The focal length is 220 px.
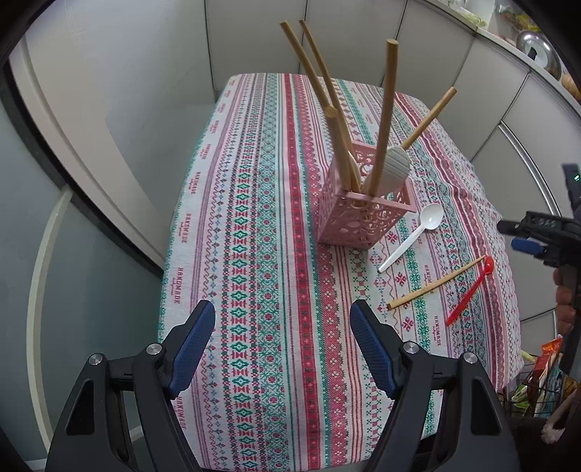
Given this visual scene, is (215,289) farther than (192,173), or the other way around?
(192,173)

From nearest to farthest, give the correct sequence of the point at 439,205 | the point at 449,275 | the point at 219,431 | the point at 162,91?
the point at 219,431 < the point at 449,275 < the point at 439,205 < the point at 162,91

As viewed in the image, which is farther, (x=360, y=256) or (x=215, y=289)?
(x=360, y=256)

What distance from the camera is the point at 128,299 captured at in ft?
0.852

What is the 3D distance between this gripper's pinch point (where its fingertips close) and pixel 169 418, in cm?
9.5

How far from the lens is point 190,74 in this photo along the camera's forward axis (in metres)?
0.566

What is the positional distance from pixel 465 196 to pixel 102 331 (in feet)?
2.067

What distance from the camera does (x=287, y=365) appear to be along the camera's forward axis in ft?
0.663

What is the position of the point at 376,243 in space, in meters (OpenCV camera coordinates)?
(0.119, -0.002, 0.270)

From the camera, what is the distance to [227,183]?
0.953 ft

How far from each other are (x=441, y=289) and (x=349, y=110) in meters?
0.400

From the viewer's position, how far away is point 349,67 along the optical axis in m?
0.740

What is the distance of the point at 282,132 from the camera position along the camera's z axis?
0.354 meters

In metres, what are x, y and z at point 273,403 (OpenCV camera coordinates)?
(-0.010, 0.157, 0.182)

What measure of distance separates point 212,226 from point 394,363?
244 millimetres

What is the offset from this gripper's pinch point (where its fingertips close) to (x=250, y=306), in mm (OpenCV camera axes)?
(-35, 29, 96)

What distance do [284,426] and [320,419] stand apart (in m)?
0.038

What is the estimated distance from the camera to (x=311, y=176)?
306 millimetres

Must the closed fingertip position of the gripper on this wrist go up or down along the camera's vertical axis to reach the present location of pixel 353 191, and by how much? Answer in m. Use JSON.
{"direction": "up", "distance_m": 0.080}

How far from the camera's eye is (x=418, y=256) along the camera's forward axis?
0.879 ft

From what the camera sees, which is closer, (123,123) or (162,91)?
(123,123)

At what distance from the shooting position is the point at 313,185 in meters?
0.300

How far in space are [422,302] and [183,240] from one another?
0.309m

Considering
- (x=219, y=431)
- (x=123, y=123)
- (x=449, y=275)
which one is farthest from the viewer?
(x=123, y=123)

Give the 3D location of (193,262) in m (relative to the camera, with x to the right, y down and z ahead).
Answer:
(-0.104, 0.020, 0.240)

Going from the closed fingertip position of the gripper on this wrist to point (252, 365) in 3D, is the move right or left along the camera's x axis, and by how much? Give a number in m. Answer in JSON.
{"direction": "left", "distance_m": 0.032}

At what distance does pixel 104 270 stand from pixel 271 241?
8.44 inches
